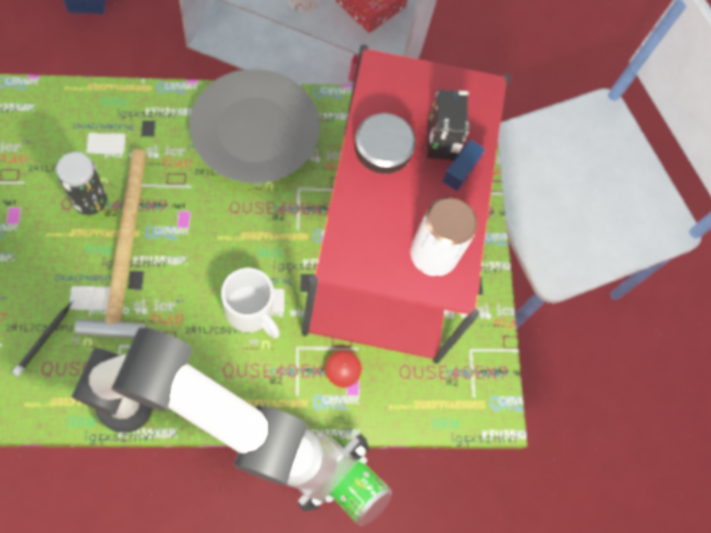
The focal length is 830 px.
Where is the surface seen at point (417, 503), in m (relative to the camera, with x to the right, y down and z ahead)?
(0.154, 0.590, 2.087)

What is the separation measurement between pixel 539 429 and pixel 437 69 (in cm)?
122.7

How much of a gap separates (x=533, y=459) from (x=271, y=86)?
1.21 metres

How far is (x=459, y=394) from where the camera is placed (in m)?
1.37

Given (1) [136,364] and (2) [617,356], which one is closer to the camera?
(1) [136,364]

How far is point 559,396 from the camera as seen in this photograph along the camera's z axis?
2.22m

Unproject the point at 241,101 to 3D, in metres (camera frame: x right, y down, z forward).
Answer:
(-0.210, -0.306, 1.510)

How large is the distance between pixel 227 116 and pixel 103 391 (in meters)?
0.63

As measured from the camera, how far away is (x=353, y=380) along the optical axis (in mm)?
1316

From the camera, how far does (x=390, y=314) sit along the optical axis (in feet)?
4.56

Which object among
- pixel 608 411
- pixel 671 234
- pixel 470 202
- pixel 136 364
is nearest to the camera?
pixel 136 364

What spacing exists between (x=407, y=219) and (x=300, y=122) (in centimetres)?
42.7

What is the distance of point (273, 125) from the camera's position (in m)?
1.50

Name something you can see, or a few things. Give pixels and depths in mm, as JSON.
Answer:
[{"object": "marker", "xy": [42, 340], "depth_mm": 1318}, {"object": "mug", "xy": [250, 300], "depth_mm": 1384}, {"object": "jar", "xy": [82, 184], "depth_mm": 1299}, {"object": "block", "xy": [463, 165], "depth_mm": 1160}]

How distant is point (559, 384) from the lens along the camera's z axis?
2.23 metres

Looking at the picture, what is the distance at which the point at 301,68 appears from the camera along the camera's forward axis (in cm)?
247.2

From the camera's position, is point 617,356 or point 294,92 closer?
point 294,92

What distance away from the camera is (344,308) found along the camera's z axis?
1385mm
